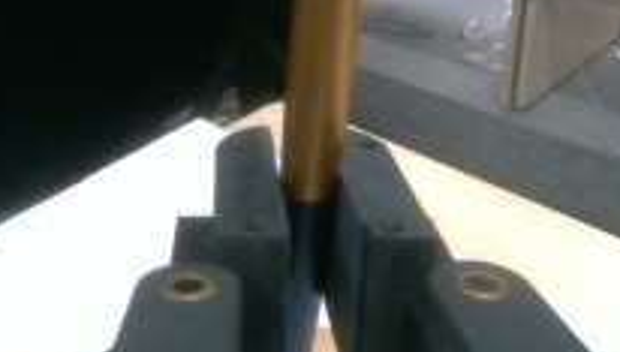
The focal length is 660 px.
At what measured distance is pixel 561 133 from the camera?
1.771 m

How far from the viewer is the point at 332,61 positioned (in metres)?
0.085

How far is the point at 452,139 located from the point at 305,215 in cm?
175.0

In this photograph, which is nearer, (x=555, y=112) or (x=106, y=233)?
(x=106, y=233)

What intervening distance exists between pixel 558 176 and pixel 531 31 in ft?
1.225

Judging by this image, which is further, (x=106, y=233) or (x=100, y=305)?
(x=106, y=233)

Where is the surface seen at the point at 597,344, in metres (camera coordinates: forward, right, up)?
(0.372, 0.150, -0.088)

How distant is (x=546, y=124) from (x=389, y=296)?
184.2cm

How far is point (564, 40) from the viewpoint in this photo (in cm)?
186.4

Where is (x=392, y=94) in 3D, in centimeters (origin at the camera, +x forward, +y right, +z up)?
(199.9, 24.3, 24.7)

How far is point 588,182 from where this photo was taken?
1.635 meters

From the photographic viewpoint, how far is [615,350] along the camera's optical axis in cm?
38.1

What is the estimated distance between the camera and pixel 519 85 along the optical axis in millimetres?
1812

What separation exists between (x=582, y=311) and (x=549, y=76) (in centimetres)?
161.2

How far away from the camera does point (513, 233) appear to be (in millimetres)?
468

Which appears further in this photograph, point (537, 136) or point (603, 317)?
point (537, 136)

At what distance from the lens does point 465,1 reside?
2.469 m
